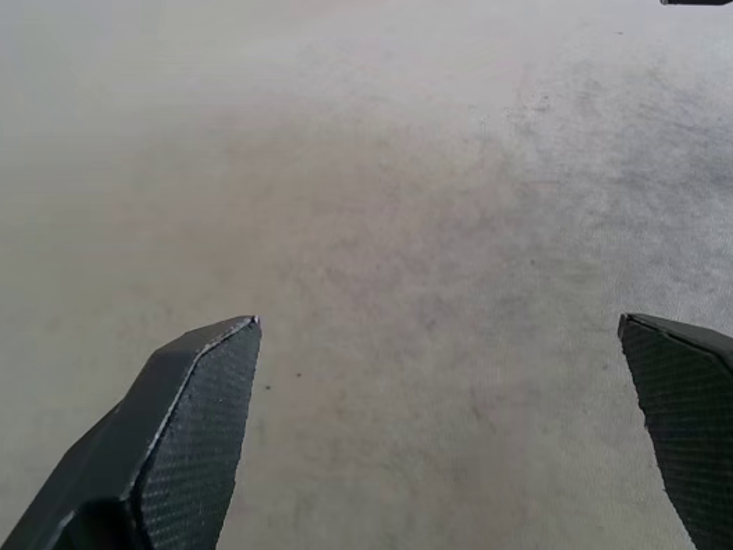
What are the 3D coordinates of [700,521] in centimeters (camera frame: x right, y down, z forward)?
(4.9, 3.6, 7.6)

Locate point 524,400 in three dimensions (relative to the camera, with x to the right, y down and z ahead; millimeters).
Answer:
(45, 36, 153)

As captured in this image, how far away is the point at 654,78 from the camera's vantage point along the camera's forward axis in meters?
0.30

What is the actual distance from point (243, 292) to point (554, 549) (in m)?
0.12

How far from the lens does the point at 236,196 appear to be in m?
0.21

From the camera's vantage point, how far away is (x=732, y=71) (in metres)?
0.30

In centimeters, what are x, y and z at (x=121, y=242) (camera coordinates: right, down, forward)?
(-8.6, -1.1, 19.2)

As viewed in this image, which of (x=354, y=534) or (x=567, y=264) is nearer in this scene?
(x=354, y=534)

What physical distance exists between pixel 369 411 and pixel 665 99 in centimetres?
24.3

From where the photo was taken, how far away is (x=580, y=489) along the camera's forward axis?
136 millimetres

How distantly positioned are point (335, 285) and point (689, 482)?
0.397ft

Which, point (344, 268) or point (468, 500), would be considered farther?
point (344, 268)

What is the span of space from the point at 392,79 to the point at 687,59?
0.18m

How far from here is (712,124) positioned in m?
0.27

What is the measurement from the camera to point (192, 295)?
0.18 m

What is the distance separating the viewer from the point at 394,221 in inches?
7.99

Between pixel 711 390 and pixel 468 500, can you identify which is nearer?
pixel 711 390

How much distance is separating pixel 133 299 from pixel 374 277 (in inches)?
3.06

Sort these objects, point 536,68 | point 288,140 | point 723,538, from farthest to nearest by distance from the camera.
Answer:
1. point 536,68
2. point 288,140
3. point 723,538

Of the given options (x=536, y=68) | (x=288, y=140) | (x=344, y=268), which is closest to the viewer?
(x=344, y=268)

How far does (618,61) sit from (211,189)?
244 millimetres

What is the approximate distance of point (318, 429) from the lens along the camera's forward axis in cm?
14.5

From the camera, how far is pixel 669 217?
21.1 cm
